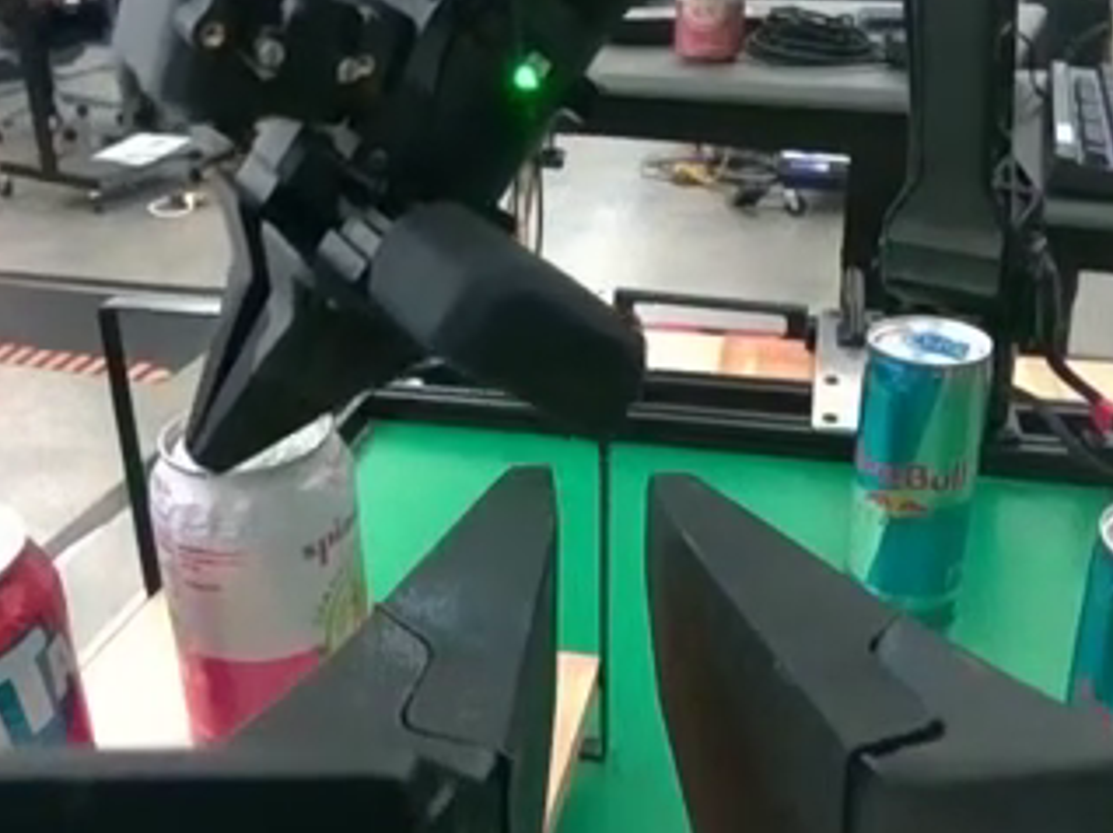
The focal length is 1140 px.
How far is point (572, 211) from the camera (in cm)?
373.2
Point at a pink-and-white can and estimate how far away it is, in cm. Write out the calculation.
Location: (253, 579)
Endpoints: (163, 585), (361, 566)
Apparent span = √((361 − 163)² + (585 − 566)²) = 199 px
True span ≈ 6.7 cm
Depth = focal length × true span / apparent span = 1140 × 6.7 / 199 = 38.4 cm
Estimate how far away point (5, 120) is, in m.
5.081
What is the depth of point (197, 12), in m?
0.236
